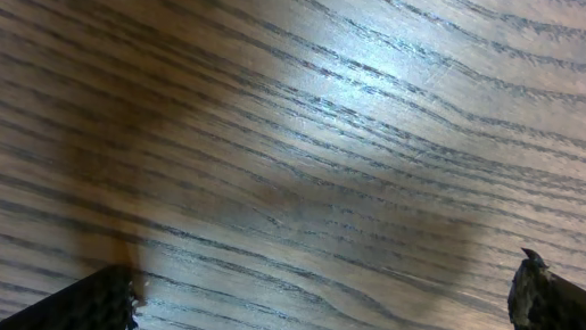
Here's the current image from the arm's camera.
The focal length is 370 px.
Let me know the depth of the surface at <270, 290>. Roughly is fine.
0.11 m.
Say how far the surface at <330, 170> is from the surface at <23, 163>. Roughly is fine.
0.07 m.
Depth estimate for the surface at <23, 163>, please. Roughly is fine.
0.09 m.
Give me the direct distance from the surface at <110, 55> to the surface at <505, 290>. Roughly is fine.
0.13 m.
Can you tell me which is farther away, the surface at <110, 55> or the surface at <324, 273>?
The surface at <324, 273>.
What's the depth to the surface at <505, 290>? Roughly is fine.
0.12 m.
